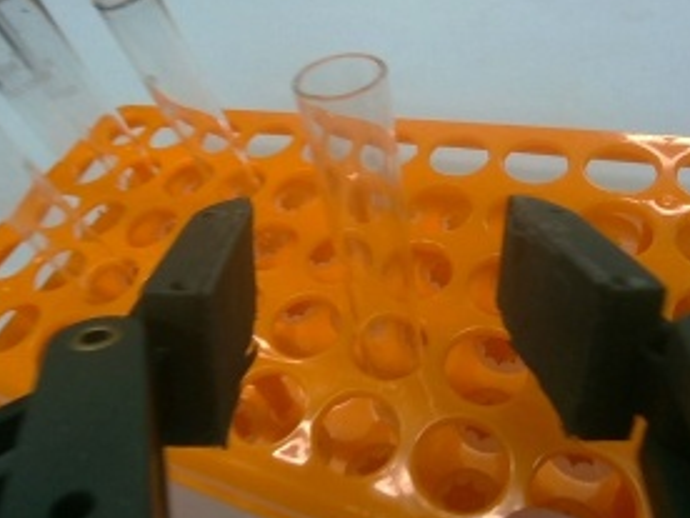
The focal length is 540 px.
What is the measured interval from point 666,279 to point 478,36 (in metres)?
0.207

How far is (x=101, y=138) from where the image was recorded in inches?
7.71

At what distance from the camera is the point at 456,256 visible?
14.1 cm

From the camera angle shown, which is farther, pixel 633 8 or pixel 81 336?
pixel 633 8

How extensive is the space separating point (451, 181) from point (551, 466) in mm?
82

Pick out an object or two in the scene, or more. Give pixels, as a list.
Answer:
- clear test tube (361,158)

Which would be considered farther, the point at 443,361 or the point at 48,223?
the point at 48,223

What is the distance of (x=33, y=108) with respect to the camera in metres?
0.180

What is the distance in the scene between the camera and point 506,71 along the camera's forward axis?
26.7cm

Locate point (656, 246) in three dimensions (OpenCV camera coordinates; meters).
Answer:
(0.075, -0.003, 0.131)

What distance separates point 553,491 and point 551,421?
0.013m

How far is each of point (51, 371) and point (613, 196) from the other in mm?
135

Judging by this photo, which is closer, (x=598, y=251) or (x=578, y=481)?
(x=598, y=251)

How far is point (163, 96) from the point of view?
14.4 cm

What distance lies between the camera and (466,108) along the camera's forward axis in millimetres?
255

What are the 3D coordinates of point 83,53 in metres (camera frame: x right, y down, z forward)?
(-0.189, -0.148, 0.384)

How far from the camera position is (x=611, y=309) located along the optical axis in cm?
7.2

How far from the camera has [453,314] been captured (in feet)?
0.431
